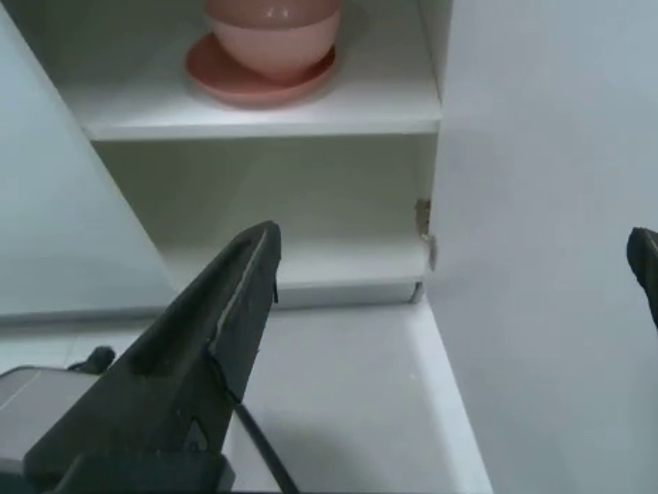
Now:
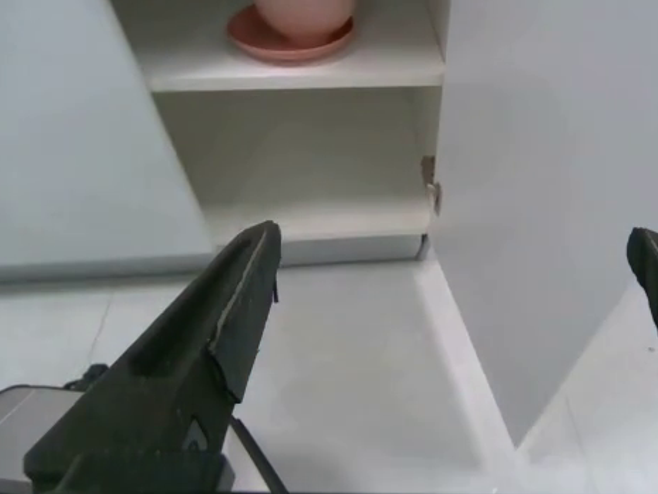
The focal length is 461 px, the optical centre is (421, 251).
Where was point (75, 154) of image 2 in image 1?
[8, 209]
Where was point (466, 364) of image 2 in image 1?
[463, 433]
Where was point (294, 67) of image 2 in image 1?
[264, 110]
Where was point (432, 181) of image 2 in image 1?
[427, 231]
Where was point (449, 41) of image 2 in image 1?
[447, 83]
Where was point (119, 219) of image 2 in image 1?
[70, 272]
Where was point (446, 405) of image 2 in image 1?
[439, 484]
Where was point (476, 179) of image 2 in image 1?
[477, 255]
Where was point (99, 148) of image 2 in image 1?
[36, 203]
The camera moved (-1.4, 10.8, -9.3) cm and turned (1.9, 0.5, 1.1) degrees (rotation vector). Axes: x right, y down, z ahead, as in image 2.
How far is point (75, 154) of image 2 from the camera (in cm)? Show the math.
Match in image 1: (8, 209)
Lens distortion: small
Corrected for the turn = (8, 209) rotated by (-1.9, -0.5, -1.1) degrees = (1, 232)
Disparity in y = 232 - 154 = 78 px
Pixels from centre = 232 - 251 = -19 px
Depth = (focal length * move down - pixels from centre * move ahead) / disparity = (461 * 10.8 - (-19) * (-9.3)) / 78 = (4978.8 - 176.7) / 78 = 4802.1 / 78 = 61.6 cm
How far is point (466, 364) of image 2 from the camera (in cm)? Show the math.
Match in image 1: (463, 433)
Lens distortion: small
Corrected for the turn = (463, 433) rotated by (-1.9, -0.5, -1.1) degrees = (463, 450)
Disparity in y = 450 - 364 = 86 px
Pixels from centre = 450 - 251 = 199 px
Depth = (focal length * move down - pixels from centre * move ahead) / disparity = (461 * 10.8 - 199 * (-9.3)) / 86 = (4978.8 - (-1850.7)) / 86 = 6829.5 / 86 = 79.4 cm
